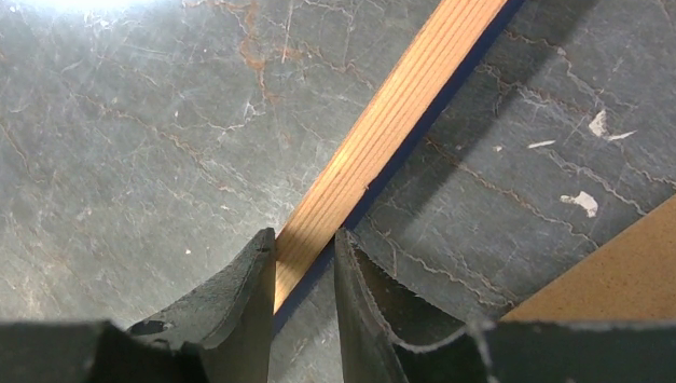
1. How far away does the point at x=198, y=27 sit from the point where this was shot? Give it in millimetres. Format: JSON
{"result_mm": 206}
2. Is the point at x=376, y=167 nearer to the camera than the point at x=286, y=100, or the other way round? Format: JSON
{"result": "point at x=376, y=167"}
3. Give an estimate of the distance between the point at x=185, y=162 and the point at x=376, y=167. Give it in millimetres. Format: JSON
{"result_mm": 103}
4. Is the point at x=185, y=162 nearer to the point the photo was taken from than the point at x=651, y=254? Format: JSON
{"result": false}
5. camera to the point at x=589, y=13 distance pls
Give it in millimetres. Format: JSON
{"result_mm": 153}
